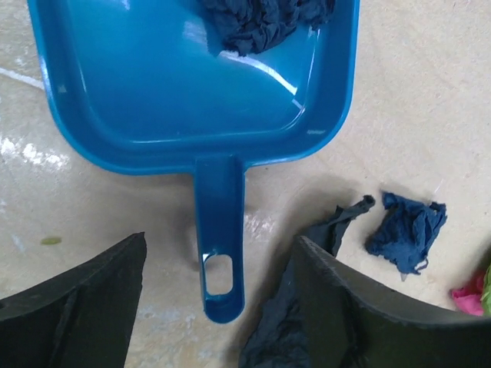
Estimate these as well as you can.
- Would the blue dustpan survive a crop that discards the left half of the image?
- no
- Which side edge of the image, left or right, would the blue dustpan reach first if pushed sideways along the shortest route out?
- left
